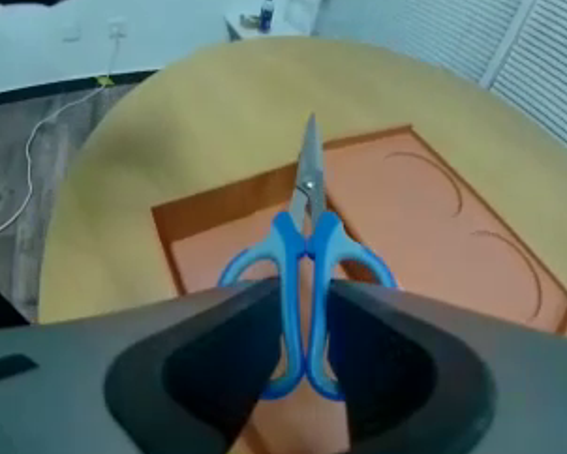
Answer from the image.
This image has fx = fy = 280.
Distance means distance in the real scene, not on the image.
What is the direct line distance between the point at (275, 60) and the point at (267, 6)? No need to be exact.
112 cm.
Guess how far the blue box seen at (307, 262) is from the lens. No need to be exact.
Not found.
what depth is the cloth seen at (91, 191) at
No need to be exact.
Can't see any cloth.
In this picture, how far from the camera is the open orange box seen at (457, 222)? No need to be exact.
22 cm.
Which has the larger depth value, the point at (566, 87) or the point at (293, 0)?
The point at (293, 0).
